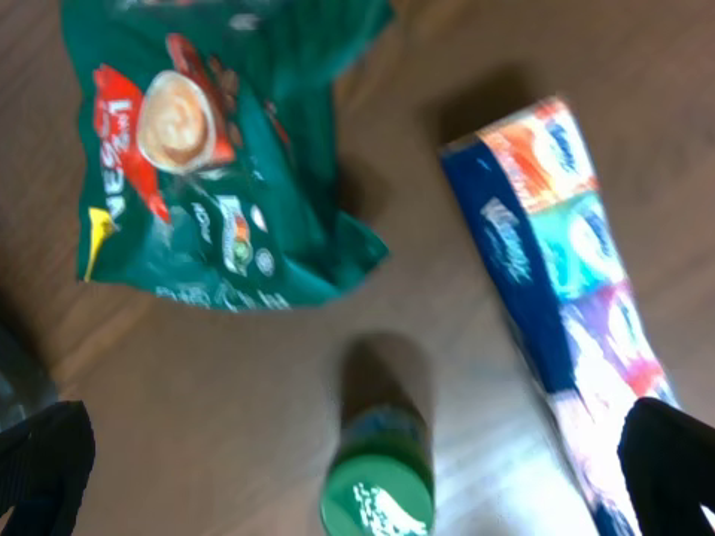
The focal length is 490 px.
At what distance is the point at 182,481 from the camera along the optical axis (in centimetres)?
37.9

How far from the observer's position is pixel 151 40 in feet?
0.85

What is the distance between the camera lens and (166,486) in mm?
381

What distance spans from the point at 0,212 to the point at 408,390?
344 millimetres

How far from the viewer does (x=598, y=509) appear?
0.28 meters

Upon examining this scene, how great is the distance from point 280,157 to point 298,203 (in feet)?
0.08

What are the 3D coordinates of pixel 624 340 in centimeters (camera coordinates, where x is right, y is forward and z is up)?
(14.5, 25.9, -3.9)

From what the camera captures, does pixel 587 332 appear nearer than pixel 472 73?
Yes

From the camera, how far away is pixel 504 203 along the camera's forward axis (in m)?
0.27

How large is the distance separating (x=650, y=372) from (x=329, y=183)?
21.5 cm

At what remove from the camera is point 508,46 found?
314 mm

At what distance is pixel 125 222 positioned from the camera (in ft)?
0.96

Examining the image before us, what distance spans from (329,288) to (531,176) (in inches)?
4.91

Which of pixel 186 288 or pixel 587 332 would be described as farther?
pixel 186 288

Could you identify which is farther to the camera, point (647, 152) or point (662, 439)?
point (647, 152)

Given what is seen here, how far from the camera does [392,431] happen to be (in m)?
0.30

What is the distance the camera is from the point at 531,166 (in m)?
0.26

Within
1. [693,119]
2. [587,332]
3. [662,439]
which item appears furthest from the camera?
[693,119]

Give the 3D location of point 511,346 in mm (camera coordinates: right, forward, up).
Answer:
(107, 333, -54)

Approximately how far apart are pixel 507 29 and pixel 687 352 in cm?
24.5

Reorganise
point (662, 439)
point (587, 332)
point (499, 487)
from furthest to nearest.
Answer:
point (499, 487)
point (587, 332)
point (662, 439)

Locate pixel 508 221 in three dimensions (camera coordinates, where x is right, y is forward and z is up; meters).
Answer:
(0.084, 0.266, 0.026)

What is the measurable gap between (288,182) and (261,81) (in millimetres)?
52
